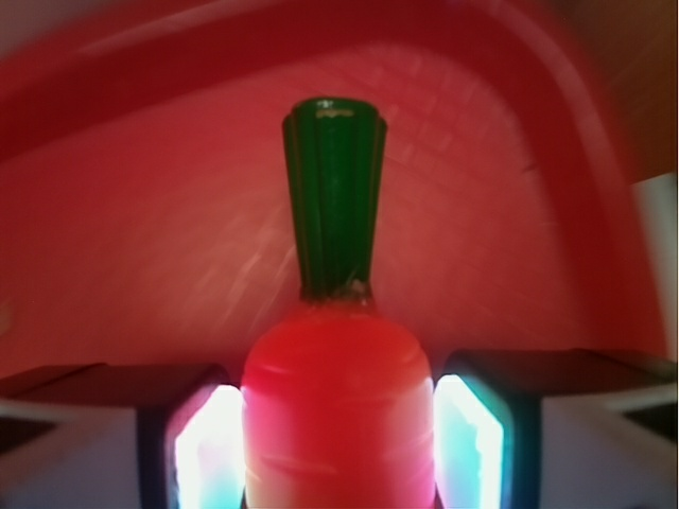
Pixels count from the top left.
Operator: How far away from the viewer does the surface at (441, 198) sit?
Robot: 4.2 in
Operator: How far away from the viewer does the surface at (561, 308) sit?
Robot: 4.2 in
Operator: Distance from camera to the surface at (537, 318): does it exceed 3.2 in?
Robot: yes
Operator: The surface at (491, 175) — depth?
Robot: 4.2 in
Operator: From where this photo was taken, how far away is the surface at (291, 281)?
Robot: 4.0 in
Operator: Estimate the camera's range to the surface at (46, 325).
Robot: 3.7 in
